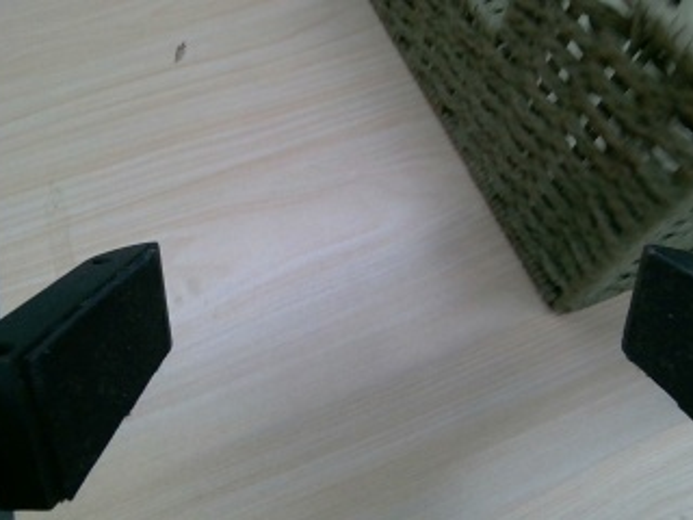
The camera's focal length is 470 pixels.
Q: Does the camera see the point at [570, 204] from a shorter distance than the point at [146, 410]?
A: yes
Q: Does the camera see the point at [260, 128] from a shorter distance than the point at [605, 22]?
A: no
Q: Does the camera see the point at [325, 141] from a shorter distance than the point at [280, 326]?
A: no
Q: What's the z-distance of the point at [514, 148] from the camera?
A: about 181 millimeters
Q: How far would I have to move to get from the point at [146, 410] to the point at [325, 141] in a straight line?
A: about 149 millimeters
